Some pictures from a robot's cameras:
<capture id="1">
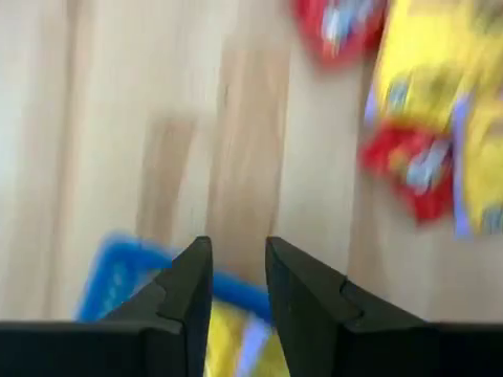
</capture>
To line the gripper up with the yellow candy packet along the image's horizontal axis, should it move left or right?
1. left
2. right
2.
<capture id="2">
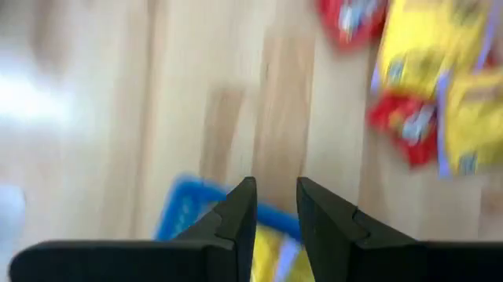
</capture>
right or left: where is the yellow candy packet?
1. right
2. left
1.
